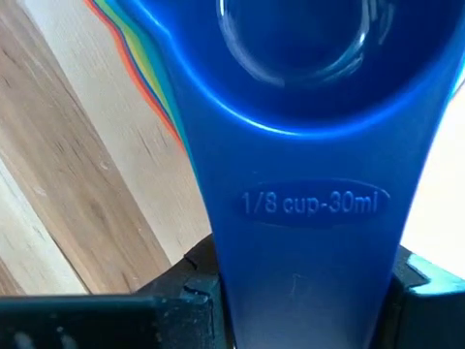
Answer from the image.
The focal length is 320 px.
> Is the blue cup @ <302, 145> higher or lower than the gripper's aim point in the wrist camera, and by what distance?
Up 1.6 in
